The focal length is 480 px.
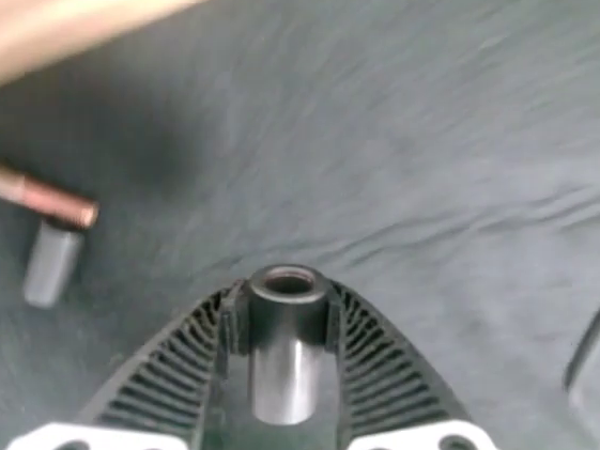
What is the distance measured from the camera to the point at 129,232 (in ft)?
0.78

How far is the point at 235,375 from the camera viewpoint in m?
0.24

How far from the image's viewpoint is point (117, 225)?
23.8 cm

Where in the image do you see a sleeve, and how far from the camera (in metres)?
(282, 354), 0.119 metres

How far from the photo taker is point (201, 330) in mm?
107

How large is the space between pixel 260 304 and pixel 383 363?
33 mm

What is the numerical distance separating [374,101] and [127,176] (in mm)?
120

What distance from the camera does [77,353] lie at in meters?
0.26

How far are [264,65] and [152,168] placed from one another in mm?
71

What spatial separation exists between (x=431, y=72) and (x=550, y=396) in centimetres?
15.7

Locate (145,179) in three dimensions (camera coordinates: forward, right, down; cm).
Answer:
(22.8, -7.3, -2.2)

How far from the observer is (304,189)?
219mm

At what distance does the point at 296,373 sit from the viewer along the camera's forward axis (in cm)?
12.2

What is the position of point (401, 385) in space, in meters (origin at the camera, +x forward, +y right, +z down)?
(0.092, 0.019, 0.030)

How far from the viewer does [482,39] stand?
191mm
